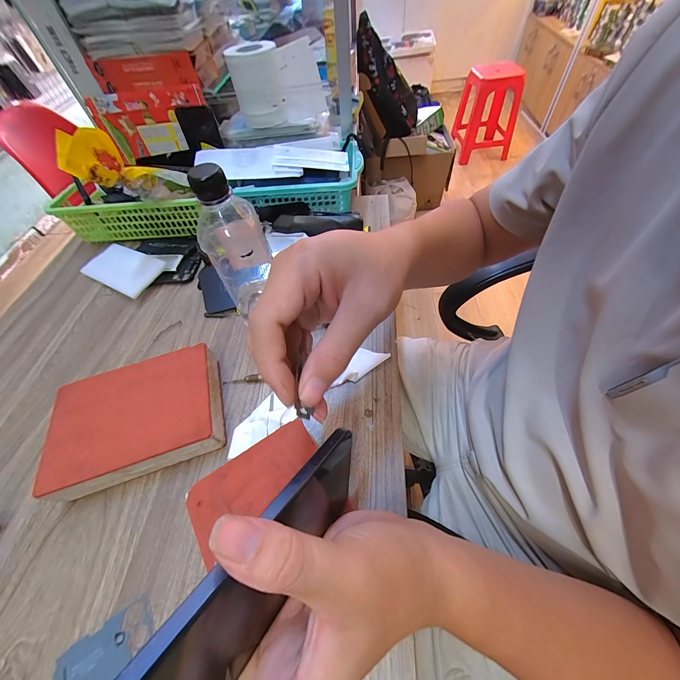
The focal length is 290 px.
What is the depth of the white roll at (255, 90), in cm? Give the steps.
Edge pixels: (248, 41), (262, 129)
Actual span: about 15.3 cm
Span in the image = sqrt((262 - 248)^2 + (129 - 41)^2) = 89 px
Distance from the camera = focal length * actual span / span in the image = 290 * 15.3 / 89 = 49.9 cm
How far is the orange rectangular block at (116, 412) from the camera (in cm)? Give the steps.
Edge pixels: (41, 451), (221, 391)
Actual span: about 20.2 cm
Span in the image = sqrt((221 - 41)^2 + (451 - 391)^2) = 190 px
Distance from the camera = focal length * actual span / span in the image = 290 * 20.2 / 190 = 30.8 cm
